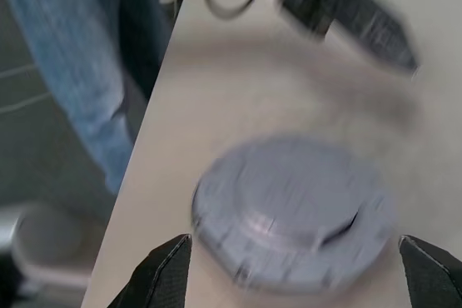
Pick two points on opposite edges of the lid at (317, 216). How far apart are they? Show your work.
Real size ≈ 8.8 cm
Opposite edges: (191, 216), (392, 216)
Apparent size = 392 − 191 = 201 px
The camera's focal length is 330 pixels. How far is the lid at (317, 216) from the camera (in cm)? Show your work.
Depth = focal length × real size / apparent size = 330 × 8.8 / 201 = 14.4 cm
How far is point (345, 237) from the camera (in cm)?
13.4
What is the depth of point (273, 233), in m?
0.133
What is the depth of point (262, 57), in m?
0.301
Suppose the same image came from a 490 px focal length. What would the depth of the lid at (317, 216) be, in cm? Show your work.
Depth = focal length × real size / apparent size = 490 × 8.8 / 201 = 21.5 cm
